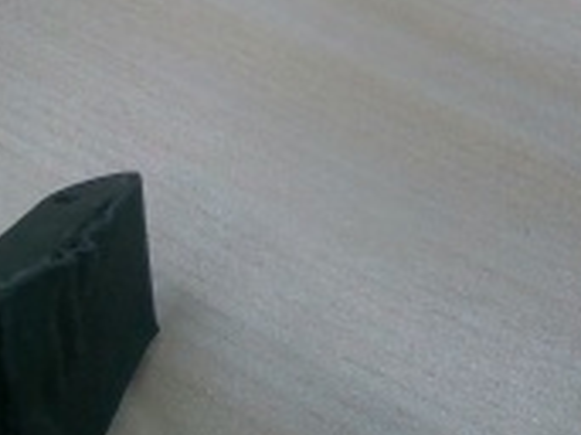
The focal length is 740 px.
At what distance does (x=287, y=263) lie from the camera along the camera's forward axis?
0.110m

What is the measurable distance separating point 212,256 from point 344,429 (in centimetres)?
3.2

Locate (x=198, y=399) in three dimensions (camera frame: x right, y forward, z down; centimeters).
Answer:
(-1.2, 10.4, 2.4)

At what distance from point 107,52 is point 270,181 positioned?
0.039 m

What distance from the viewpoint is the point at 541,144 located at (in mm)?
114

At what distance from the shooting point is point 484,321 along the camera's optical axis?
10.4cm

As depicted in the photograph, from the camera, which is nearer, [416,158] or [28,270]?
[28,270]

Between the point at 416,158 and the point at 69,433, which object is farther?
the point at 416,158

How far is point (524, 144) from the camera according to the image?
11.4 cm

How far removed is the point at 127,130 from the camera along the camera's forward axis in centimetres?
12.2

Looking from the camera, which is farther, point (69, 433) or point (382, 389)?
point (382, 389)

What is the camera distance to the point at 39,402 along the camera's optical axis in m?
0.071

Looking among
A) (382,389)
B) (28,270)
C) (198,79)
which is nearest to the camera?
(28,270)

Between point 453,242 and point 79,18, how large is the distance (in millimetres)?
77

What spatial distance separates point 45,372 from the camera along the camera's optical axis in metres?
0.071

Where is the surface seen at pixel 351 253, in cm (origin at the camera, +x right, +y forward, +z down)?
(0.9, 11.0, 0.5)

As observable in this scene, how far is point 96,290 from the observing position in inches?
3.11

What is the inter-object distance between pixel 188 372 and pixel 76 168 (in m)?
0.038

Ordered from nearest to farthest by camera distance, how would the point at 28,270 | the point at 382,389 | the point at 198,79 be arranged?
the point at 28,270 → the point at 382,389 → the point at 198,79

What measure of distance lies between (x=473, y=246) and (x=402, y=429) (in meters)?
0.028

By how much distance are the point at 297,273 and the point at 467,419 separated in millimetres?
31

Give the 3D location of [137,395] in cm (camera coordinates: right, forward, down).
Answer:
(-2.0, 10.5, 2.4)

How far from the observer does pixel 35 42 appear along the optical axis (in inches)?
5.16
